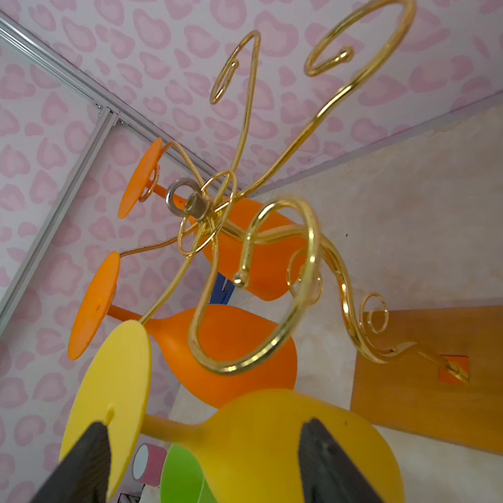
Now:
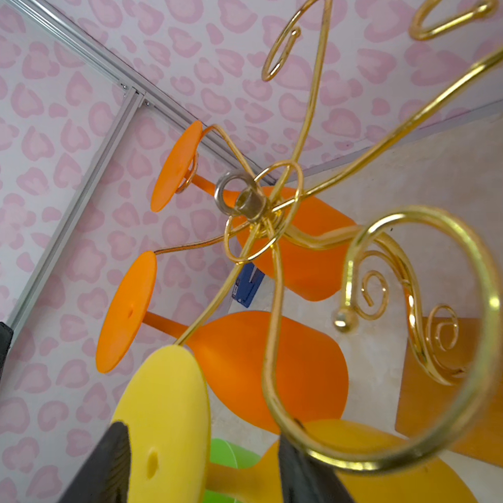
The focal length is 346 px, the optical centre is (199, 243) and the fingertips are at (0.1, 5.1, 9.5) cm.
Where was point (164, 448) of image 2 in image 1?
[120, 402]
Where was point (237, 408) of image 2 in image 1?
[195, 390]
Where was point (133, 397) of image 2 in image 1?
[95, 370]
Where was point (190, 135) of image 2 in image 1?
[152, 149]
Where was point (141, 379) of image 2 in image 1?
[102, 355]
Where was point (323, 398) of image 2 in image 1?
[274, 377]
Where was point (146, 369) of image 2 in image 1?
[107, 344]
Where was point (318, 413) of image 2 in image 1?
[266, 385]
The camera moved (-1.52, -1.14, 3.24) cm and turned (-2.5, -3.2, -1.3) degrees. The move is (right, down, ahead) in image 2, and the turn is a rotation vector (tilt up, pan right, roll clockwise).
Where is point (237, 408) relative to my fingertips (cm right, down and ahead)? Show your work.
Match in image 1: (195, 390)
Lens distortion: small
Corrected for the turn = (195, 390) rotated by (2.5, 3.2, 1.3) degrees = (211, 373)
Parallax in y = 373 − 408 = -35 px
Pixels from centre = 373 − 243 = 130 px
Depth = (focal length × move down − pixels from centre × move ahead) / parallax = (346 × (-1.14) − 130 × 3.24) / (-35) = (-394.44 − 421.2) / (-35) = -815.64 / (-35) = 23.3 cm
Right of the camera ≈ 2.6 cm
Down from the camera ≈ 10.4 cm
Offset = (right, down, depth) − fingertips = (2.6, 10.4, 23.3) − (0.1, 5.1, 9.5) = (2.5, 5.3, 13.8) cm
Between the fingers? no
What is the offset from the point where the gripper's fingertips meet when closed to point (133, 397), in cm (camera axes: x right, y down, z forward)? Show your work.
Match in image 1: (95, 370)
Lens distortion: small
Corrected for the turn = (95, 370) rotated by (2.5, 3.2, 1.3) degrees = (115, 349)
Parallax in y = 349 − 397 = -48 px
Pixels from centre = 349 − 243 = 106 px
Depth = (focal length × move down − pixels from centre × move ahead) / parallax = (346 × (-1.14) − 106 × 3.24) / (-48) = (-394.44 − 343.44) / (-48) = -737.88 / (-48) = 15.4 cm
Right of the camera ≈ -3.0 cm
Down from the camera ≈ 6.4 cm
Offset = (right, down, depth) − fingertips = (-3.0, 6.4, 15.4) − (0.1, 5.1, 9.5) = (-3.1, 1.3, 5.9) cm
Between the fingers? no
